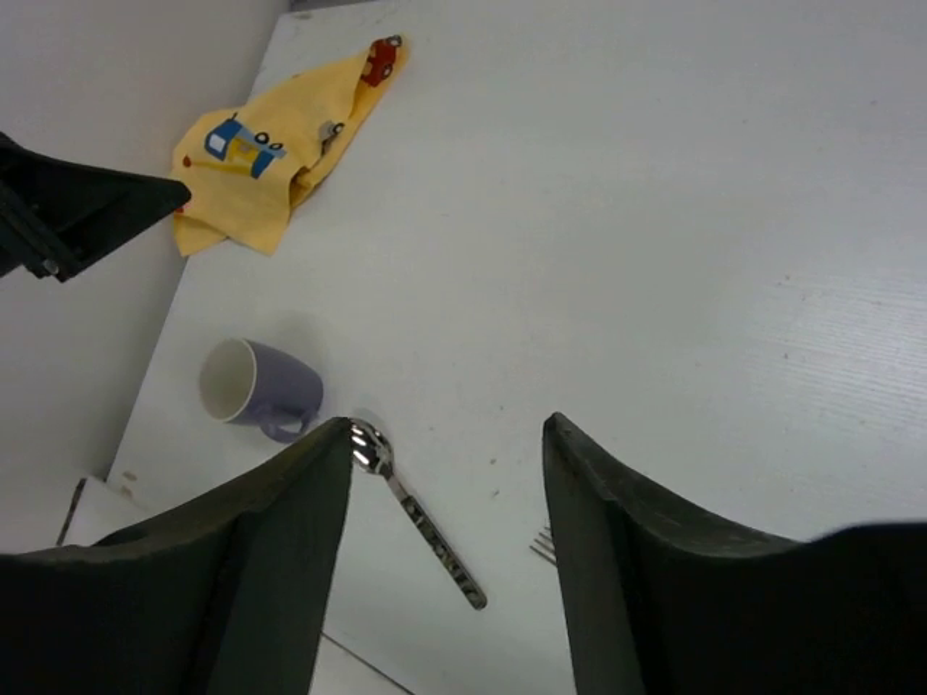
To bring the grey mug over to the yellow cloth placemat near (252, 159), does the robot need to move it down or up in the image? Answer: up
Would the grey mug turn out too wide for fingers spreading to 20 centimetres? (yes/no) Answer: No.
